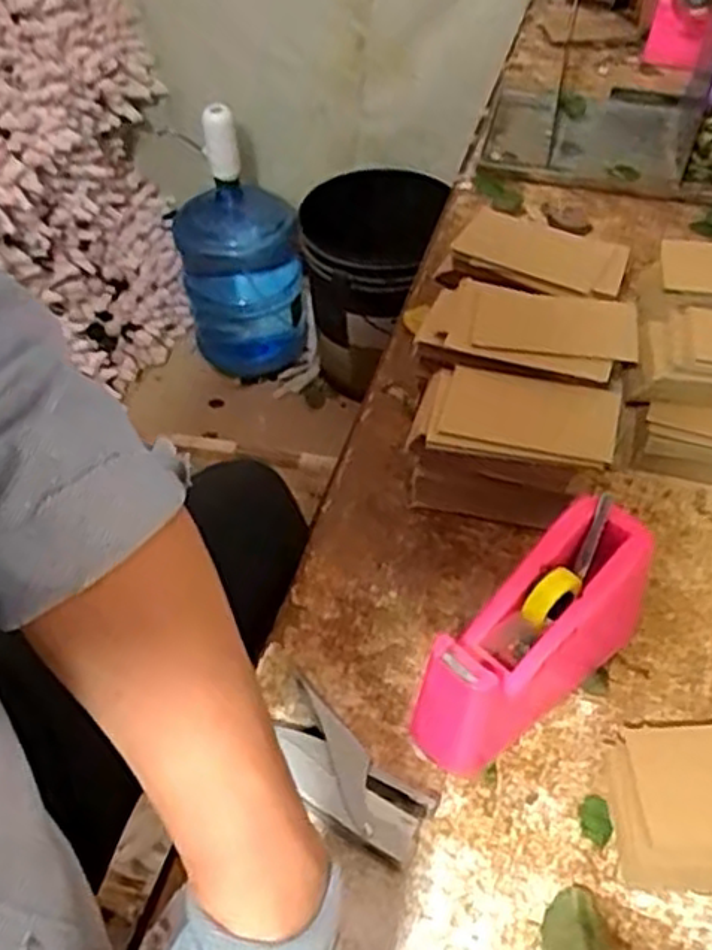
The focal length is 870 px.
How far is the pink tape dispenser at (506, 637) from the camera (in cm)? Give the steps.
Endpoints: (419, 749), (645, 524)
Real size ~ 22.6 cm
Size in the image = sqrt((645 - 419)**2 + (749 - 524)**2) = 319 px
Distance = focal length * real size / size in the image = 870 * 22.6 / 319 = 61.6 cm
